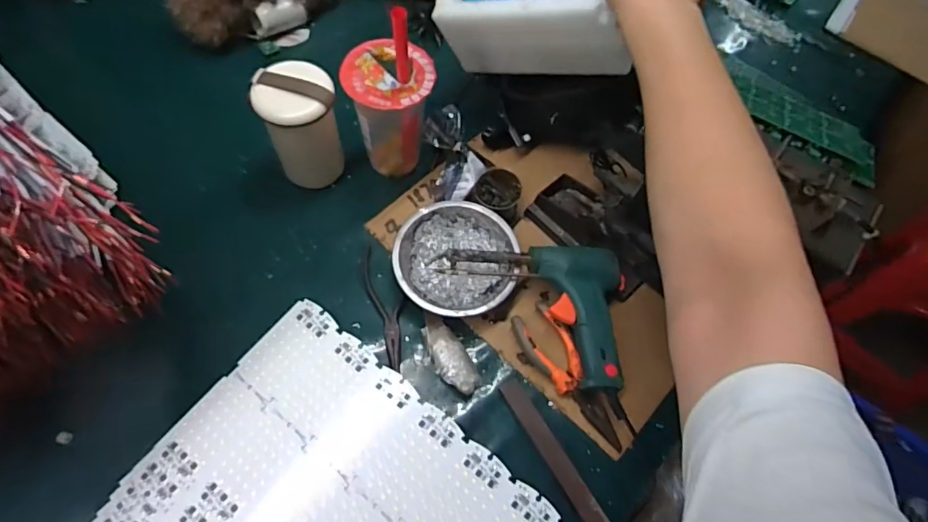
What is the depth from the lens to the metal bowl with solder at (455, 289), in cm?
53.1
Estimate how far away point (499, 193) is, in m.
0.549
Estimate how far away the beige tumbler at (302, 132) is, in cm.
53.6
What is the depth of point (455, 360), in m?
0.486
